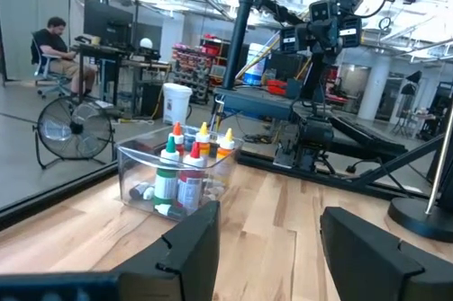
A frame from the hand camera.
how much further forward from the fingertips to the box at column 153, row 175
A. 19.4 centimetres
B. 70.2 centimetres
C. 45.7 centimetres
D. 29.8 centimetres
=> D
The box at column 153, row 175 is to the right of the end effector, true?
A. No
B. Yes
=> A
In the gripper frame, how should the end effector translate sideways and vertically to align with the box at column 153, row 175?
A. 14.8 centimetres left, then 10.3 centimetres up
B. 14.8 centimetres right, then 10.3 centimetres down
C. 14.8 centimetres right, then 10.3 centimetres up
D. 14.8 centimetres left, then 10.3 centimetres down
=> D
